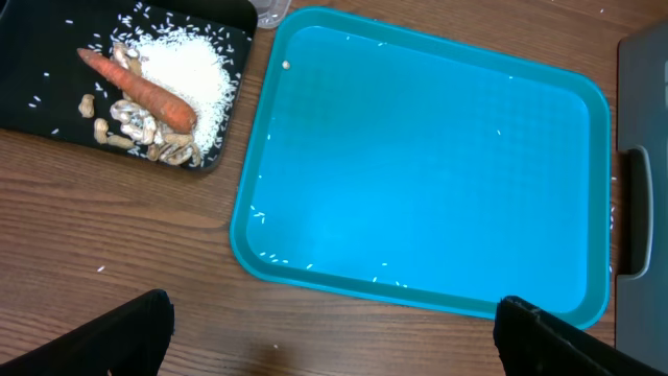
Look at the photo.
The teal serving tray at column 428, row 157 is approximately 42 cm in width.
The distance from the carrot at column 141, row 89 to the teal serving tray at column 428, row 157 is 30 cm.
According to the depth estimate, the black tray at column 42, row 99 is 33 cm from the camera.
